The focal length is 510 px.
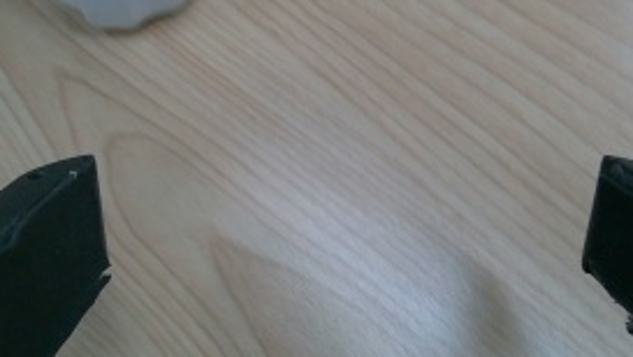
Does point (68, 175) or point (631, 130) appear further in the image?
point (631, 130)

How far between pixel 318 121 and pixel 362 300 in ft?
0.165

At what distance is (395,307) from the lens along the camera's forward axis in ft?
0.398

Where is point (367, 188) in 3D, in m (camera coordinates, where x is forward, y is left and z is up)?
(0.134, -0.013, -0.003)

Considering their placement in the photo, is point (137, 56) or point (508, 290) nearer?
point (508, 290)

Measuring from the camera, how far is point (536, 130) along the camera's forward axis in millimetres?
143

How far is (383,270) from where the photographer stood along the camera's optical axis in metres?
0.125

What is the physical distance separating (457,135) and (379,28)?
0.043m

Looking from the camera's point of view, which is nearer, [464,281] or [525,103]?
[464,281]

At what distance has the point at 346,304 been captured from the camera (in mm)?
121

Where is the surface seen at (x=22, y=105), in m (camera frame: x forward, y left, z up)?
(0.141, 0.085, 0.021)

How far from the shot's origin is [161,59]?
14.9 centimetres

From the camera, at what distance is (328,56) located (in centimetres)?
15.2

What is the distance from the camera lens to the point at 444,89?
0.148 meters

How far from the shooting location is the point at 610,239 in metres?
0.083

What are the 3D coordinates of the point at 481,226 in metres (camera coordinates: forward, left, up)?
(0.131, -0.042, -0.012)

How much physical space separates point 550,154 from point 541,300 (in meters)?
0.041

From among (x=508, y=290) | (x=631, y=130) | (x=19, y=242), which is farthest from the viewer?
(x=631, y=130)

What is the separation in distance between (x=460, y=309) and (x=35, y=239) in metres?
0.093

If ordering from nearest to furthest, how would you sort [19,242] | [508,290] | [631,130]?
[19,242]
[508,290]
[631,130]

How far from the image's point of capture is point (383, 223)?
0.426 ft

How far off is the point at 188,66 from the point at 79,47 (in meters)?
0.036

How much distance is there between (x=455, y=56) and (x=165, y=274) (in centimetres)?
10.4
